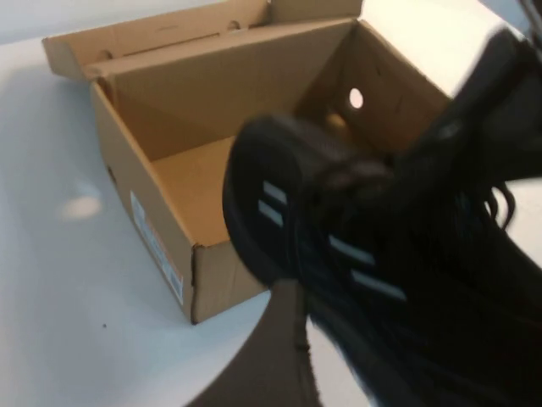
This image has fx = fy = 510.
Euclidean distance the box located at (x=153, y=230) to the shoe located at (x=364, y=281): 26.9 cm
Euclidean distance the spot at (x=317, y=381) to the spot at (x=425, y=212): 28.6 cm
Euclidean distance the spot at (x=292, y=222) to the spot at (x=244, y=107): 36.7 cm
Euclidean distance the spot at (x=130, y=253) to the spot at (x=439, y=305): 36.2 cm
